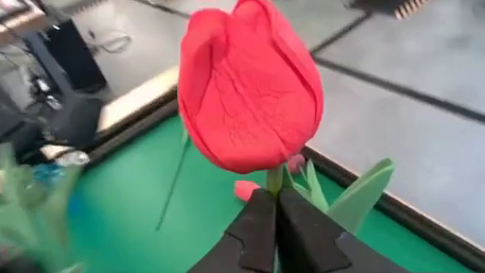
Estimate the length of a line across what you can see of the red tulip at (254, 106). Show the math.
Physical span ≈ 4.7 cm
Endpoints: (213, 8), (279, 165)
Span in the image = √((279 − 213)² + (165 − 8)²) = 170 px
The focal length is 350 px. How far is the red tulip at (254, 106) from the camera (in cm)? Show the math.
Distance = focal length × physical span / span in the image = 350 × 4.7 / 170 = 9.7 cm
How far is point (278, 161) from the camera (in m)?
0.093
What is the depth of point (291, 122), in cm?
9.4
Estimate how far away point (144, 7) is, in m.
3.747
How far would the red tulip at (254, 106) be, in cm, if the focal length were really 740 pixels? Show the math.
Distance = focal length × physical span / span in the image = 740 × 4.7 / 170 = 20.5 cm
